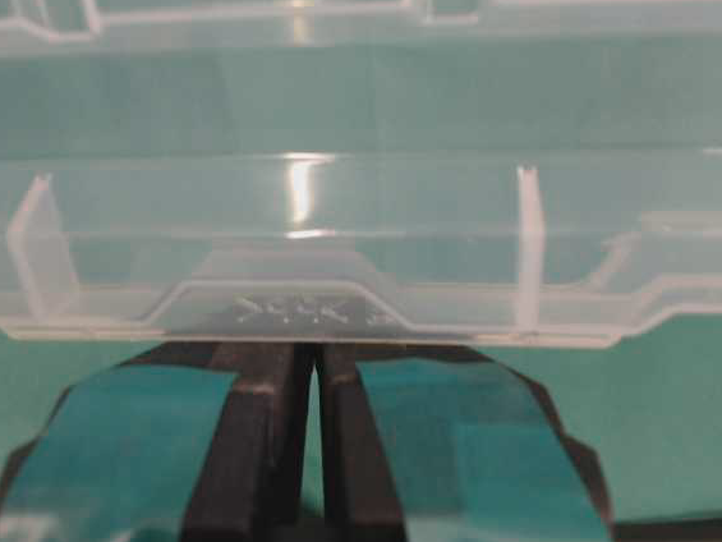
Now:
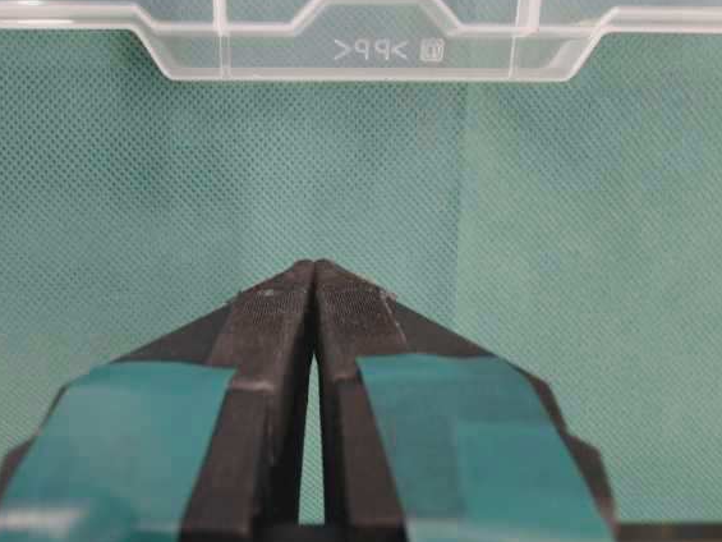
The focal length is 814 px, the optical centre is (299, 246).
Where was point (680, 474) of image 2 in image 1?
[573, 364]
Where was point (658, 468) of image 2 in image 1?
[555, 360]
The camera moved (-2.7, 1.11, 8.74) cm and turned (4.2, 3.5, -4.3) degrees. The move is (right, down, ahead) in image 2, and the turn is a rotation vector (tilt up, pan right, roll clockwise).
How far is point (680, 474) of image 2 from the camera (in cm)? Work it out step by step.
Match in image 1: (573, 364)
Lens distortion: small
With the camera's turn undone = (573, 364) rotated by (-4.2, -3.5, 4.3) degrees = (510, 441)
Shift in x = 510 - 680 = -170 px
Pixels from centre = 510 - 299 = 211 px
Depth = (focal length × move right - pixels from centre × move ahead) / shift = (814 × (-2.7) - 211 × 8.74) / (-170) = (-2197.8 - 1844.14) / (-170) = -4041.94 / (-170) = 23.8 cm
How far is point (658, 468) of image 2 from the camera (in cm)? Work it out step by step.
Match in image 1: (555, 360)
Lens distortion: small
With the camera's turn undone = (555, 360) rotated by (-4.2, -3.5, 4.3) degrees = (493, 436)
Shift in x = 493 - 658 = -165 px
Pixels from centre = 493 - 299 = 194 px
Depth = (focal length × move right - pixels from centre × move ahead) / shift = (814 × (-2.7) - 194 × 8.74) / (-165) = (-2197.8 - 1695.56) / (-165) = -3893.36 / (-165) = 23.6 cm
